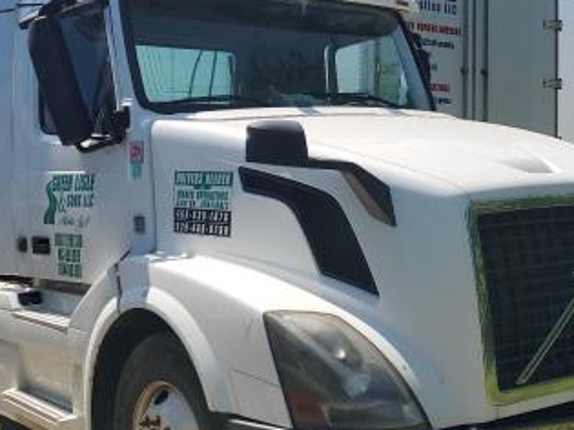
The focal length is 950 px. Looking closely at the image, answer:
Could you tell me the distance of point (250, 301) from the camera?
139 inches

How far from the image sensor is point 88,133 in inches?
185

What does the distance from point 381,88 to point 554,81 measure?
4.67 meters

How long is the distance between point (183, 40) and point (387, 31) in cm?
127

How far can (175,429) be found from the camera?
392cm

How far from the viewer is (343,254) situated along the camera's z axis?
142 inches

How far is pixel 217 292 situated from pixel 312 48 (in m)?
1.77

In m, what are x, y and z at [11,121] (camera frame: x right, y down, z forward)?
(-1.66, -0.57, 5.70)

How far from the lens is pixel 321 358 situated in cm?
330

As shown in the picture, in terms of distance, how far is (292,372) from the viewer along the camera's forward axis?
131 inches

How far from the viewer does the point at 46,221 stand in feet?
17.6

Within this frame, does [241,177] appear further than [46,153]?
No

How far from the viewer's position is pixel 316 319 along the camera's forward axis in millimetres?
3394

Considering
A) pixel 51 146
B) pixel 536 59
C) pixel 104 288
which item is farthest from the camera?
pixel 536 59

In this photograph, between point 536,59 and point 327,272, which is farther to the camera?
point 536,59

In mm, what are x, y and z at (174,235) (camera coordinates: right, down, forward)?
(-516, 95, 4326)

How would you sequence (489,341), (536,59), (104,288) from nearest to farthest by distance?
(489,341)
(104,288)
(536,59)

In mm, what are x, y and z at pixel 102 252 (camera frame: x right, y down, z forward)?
(-942, 191, 4845)

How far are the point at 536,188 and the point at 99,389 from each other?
7.24ft

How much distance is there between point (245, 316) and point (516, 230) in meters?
1.07

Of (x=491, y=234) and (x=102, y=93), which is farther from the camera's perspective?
(x=102, y=93)

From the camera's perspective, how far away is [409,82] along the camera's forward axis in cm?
527

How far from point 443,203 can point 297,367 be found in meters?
0.79
